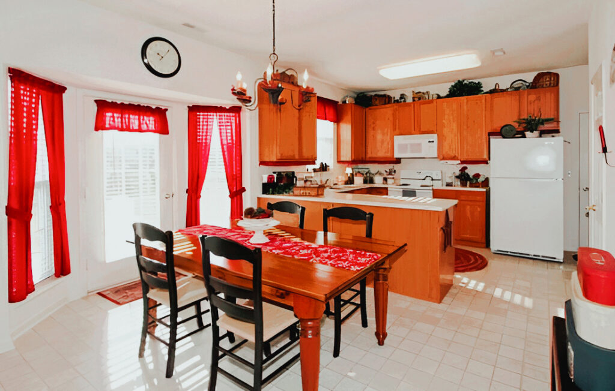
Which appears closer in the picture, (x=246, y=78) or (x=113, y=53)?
(x=113, y=53)

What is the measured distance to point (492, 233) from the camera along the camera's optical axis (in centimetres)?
486

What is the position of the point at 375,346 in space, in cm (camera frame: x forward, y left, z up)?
(249, -49, -110)

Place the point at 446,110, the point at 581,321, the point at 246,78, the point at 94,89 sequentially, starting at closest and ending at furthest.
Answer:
the point at 581,321, the point at 94,89, the point at 246,78, the point at 446,110

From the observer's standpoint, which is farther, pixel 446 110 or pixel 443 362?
pixel 446 110

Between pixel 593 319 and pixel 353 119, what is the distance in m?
5.46

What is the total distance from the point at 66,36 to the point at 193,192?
1.98 meters

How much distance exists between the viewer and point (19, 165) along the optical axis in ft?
8.71

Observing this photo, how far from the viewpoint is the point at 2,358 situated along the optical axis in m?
2.36

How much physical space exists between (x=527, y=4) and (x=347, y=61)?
211cm

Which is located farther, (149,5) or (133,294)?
(133,294)

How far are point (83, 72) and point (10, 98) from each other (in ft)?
1.81

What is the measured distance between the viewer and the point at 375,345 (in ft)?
8.22

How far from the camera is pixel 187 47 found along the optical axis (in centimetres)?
368

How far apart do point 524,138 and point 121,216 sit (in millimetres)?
5078

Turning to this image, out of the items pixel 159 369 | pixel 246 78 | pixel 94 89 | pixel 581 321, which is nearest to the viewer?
pixel 581 321

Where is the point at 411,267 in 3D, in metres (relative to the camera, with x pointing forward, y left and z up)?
(3.35, -1.02, -0.71)

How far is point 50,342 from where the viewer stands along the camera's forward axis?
8.39ft

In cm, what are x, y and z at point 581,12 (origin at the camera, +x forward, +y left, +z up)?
(314, -252, 168)

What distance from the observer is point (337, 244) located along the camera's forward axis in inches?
97.2

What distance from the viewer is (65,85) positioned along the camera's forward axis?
128 inches

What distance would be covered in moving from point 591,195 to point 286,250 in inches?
121

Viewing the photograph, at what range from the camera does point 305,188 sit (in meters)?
4.25
